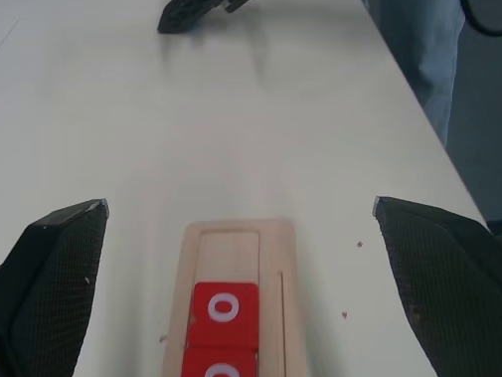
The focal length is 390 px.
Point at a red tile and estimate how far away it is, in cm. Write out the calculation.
Pixel: (225, 311)
Endpoints: (190, 313), (258, 317)
Span in the image = sqrt((258 - 190)^2 + (317 - 313)^2) = 68 px
Actual span ≈ 2.7 cm
Depth = focal length * actual span / span in the image = 390 * 2.7 / 68 = 15.5 cm
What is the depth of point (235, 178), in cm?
25.6
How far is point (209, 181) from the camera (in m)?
0.258
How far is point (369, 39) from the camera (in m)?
0.337
